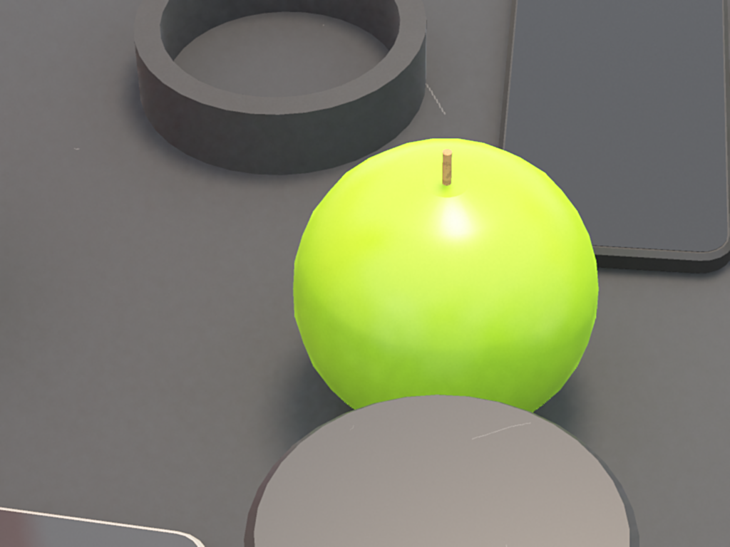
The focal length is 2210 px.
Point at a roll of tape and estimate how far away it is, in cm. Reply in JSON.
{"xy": [281, 121], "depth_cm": 66.7}
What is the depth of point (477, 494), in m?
0.420
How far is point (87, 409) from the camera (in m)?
0.610
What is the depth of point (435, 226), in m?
0.554
